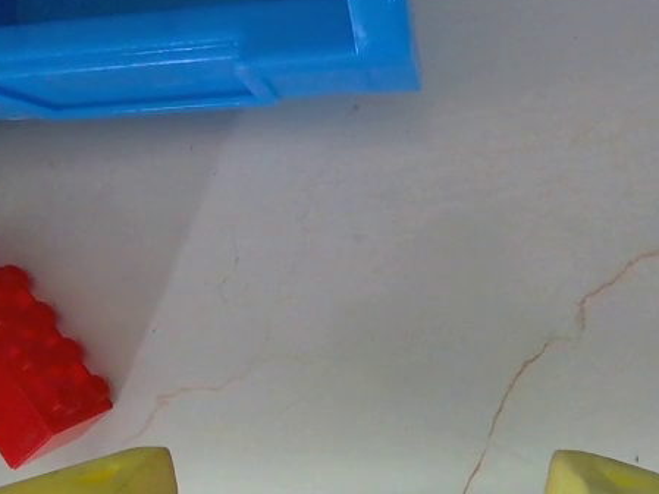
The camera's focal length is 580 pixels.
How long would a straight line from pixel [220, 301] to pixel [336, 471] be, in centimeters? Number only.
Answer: 6.7
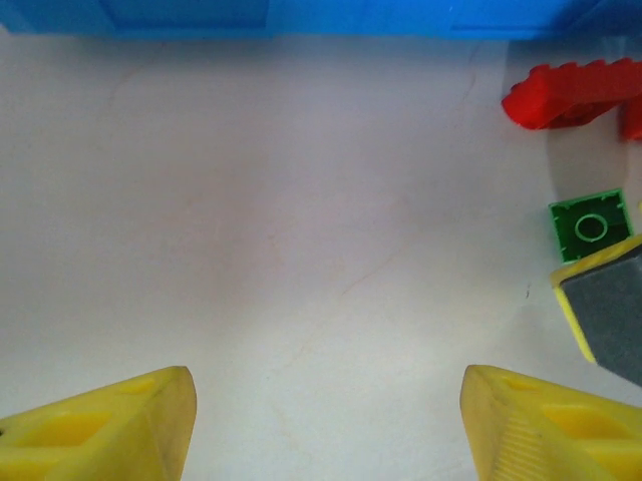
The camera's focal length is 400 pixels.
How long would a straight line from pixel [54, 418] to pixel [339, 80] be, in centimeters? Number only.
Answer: 19.1
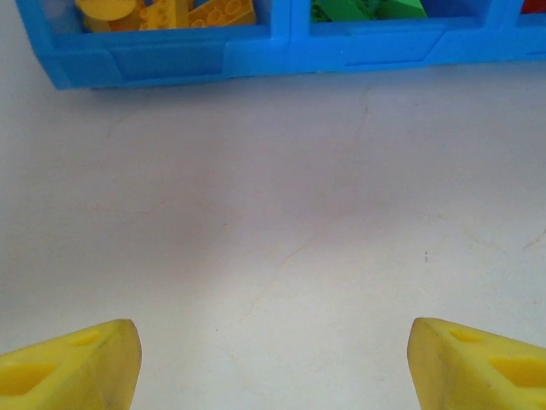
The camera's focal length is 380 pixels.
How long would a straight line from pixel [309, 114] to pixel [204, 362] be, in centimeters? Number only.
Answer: 18.6
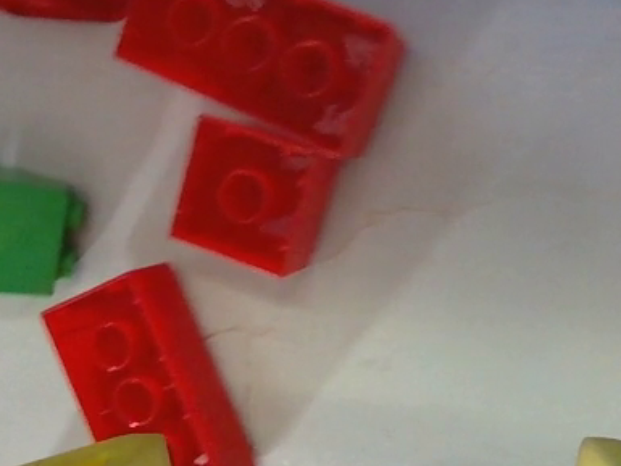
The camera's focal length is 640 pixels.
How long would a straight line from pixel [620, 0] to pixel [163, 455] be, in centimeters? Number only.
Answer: 13.7
